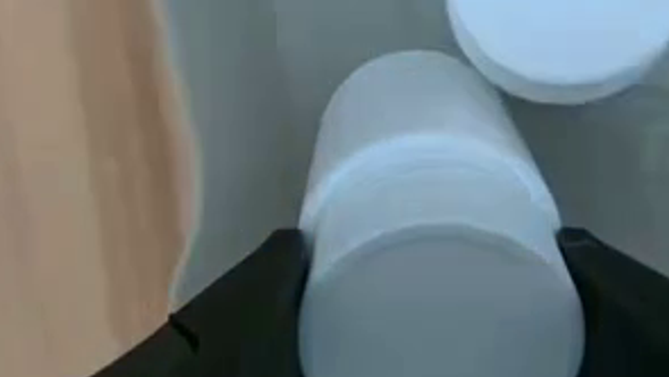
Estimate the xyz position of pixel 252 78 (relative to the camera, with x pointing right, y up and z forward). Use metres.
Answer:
(-0.021, 0.028, 0.187)

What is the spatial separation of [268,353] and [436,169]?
3.6 centimetres

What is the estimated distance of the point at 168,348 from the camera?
70 millimetres

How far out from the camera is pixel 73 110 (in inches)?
7.90

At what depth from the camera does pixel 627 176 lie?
170mm

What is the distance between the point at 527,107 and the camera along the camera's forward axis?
0.172m

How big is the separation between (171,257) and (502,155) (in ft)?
0.397

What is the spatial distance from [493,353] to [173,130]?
127 millimetres

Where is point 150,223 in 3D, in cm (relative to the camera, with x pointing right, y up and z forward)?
(-4.9, -0.9, 20.1)

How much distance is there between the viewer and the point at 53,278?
210 mm

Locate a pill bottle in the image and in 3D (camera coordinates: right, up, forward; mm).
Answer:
[434, 266], at (12, -9, 86)

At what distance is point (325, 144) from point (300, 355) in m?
0.044

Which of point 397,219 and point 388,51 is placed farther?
point 388,51

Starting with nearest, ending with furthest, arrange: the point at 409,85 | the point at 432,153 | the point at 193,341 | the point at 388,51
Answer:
the point at 193,341 → the point at 432,153 → the point at 409,85 → the point at 388,51

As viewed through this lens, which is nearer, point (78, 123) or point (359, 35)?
point (359, 35)

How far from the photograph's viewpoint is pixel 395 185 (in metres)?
0.096

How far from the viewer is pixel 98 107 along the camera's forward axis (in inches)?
7.83

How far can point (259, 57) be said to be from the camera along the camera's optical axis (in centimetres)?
18.6
